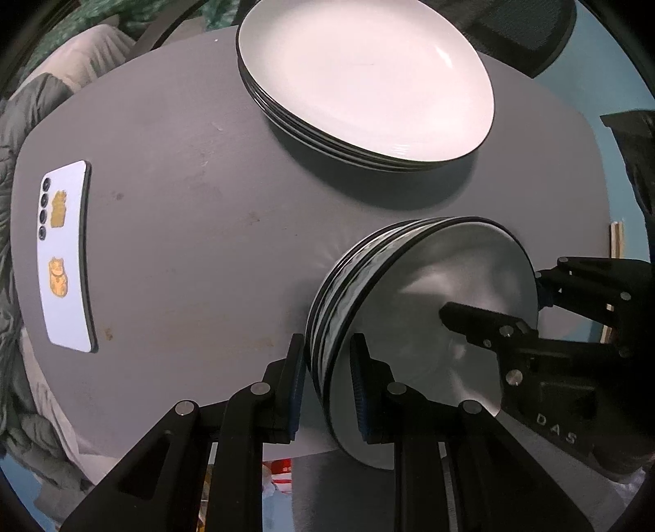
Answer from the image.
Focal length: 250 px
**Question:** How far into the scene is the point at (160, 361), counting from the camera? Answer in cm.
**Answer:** ~14.8 cm

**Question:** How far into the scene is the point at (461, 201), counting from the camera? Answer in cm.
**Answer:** ~17.2 cm

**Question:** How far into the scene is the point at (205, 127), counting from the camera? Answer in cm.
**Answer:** ~13.2 cm

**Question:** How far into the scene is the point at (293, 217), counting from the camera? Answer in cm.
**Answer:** ~15.2 cm

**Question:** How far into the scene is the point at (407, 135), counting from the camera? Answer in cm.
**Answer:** ~13.6 cm

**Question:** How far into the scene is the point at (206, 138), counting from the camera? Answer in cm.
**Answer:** ~13.4 cm

